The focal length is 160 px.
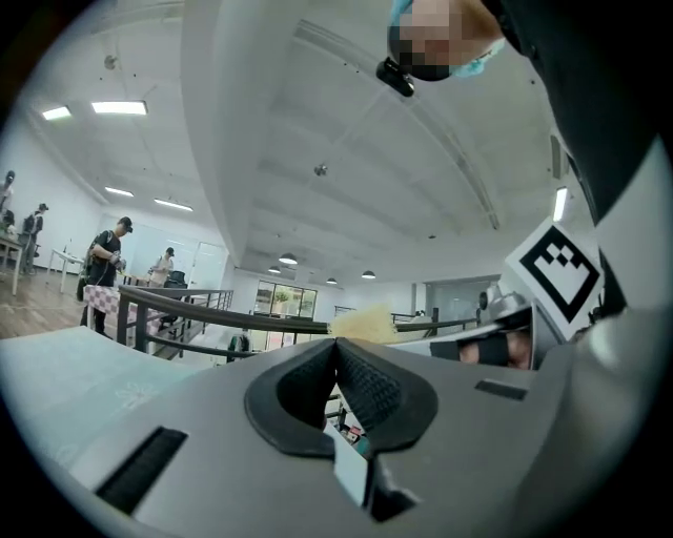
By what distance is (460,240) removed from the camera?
4222 mm

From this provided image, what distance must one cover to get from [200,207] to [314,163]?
12.698 ft

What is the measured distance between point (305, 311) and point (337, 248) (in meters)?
2.976

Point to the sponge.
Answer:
[366,324]

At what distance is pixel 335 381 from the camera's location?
0.324 ft

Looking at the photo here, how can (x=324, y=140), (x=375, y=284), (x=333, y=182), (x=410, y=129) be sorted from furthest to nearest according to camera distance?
(x=375, y=284) → (x=333, y=182) → (x=324, y=140) → (x=410, y=129)

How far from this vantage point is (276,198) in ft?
11.880

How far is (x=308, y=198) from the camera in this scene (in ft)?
11.790

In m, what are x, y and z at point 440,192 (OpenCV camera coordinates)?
(2.279, -1.543, 2.889)

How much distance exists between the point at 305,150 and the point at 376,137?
1.212 m

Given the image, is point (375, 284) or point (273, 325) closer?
point (273, 325)

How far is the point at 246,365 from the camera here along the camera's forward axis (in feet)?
0.220

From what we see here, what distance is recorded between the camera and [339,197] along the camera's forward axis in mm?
3506

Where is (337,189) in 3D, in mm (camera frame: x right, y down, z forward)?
(58, -1639, 3295)

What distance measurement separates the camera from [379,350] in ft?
0.287

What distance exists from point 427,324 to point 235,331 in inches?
256.42

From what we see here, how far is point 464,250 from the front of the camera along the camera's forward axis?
409.3 cm

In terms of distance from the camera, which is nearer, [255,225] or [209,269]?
[209,269]
